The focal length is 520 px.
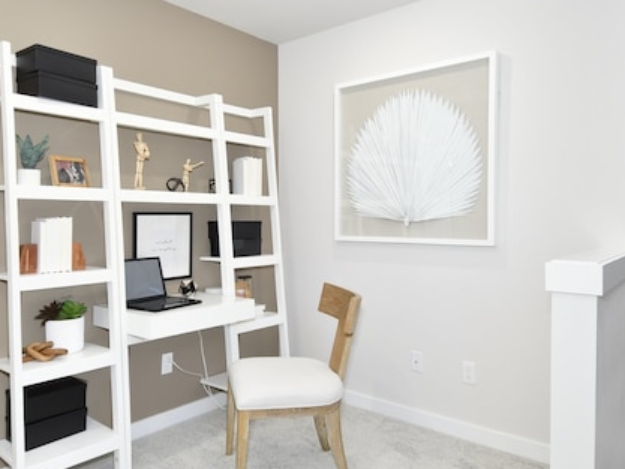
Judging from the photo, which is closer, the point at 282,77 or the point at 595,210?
the point at 595,210

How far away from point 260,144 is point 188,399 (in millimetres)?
1628

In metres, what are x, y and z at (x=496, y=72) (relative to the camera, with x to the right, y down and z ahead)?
(0.97, -0.86, 2.80)

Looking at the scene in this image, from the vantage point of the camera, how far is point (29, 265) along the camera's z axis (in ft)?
7.18

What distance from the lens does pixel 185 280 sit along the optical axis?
3096mm

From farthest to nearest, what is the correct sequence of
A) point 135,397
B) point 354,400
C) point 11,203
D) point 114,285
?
point 354,400, point 135,397, point 114,285, point 11,203

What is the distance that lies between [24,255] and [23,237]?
0.22 metres

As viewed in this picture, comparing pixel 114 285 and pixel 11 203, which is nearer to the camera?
pixel 11 203

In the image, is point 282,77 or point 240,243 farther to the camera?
point 282,77

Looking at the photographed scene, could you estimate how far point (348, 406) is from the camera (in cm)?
341

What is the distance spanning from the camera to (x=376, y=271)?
3.32 m

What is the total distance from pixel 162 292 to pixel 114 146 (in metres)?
0.84

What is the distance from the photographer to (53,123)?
2445 millimetres

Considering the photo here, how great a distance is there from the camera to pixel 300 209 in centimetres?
370

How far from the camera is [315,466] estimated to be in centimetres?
258

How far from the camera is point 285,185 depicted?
3763 millimetres

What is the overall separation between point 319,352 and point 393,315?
26.5 inches

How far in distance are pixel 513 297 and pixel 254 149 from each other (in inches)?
74.5

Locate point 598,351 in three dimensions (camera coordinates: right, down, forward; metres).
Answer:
(0.78, 0.32, 1.49)

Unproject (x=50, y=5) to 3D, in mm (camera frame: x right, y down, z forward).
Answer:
(-1282, -1121, 2440)

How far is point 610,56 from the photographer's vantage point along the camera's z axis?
2498mm

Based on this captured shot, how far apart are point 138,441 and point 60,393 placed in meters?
0.71

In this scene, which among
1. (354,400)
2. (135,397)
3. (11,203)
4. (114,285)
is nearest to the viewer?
(11,203)
